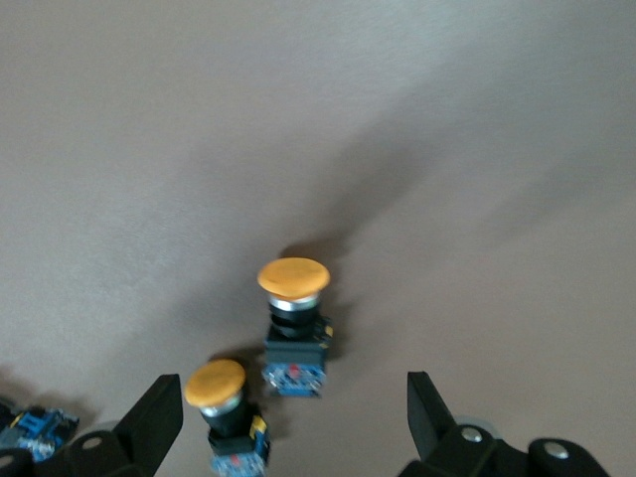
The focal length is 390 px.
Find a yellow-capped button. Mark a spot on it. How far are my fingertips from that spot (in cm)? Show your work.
Where the fingertips would meet: at (294, 380), depth ≈ 16.4 cm
Yellow-capped button: at (292, 278), depth ≈ 21.1 cm
Ahead = object depth − fingertip depth = 21.1 − 16.4 = 4.7 cm
Right of the fingertips ≈ -0.4 cm
Down from the fingertips ≈ -3.9 cm
Distance = √(ahead² + right² + down²) = √(4.7² + (-0.4)² + (-3.9)²) = 6.1 cm
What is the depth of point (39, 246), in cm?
24.3
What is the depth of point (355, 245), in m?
0.230
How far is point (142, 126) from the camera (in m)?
0.214
